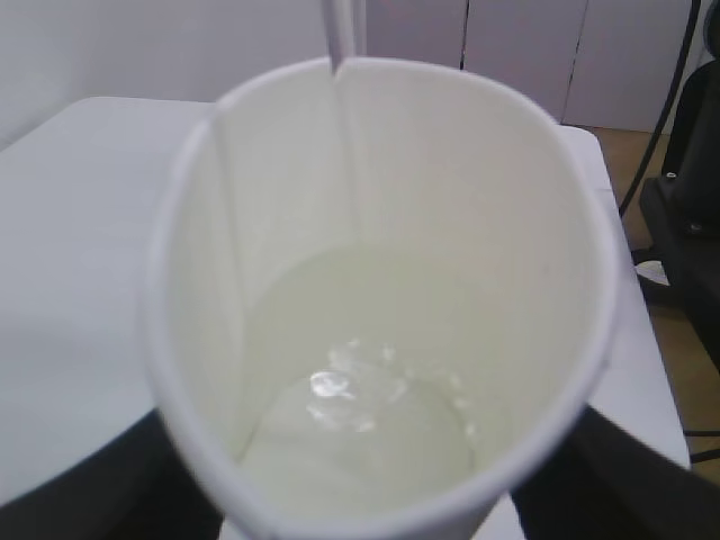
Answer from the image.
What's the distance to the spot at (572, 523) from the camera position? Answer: About 78 mm.
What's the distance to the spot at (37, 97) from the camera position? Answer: About 615 mm.
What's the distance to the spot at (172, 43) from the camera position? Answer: About 766 mm.
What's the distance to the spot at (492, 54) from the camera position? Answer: About 2121 mm.
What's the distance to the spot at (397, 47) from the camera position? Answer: About 2155 mm.
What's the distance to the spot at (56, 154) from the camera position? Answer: About 555 mm.
